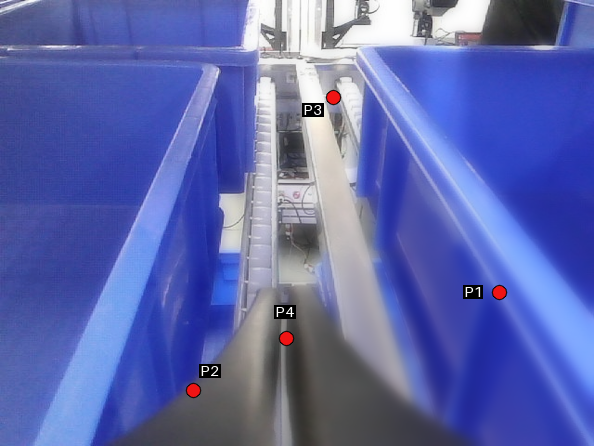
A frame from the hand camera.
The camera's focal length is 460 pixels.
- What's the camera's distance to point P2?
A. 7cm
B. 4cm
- A
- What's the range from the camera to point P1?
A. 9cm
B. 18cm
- B
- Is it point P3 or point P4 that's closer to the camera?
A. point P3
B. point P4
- B
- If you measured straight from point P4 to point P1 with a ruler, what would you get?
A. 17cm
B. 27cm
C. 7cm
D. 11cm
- D
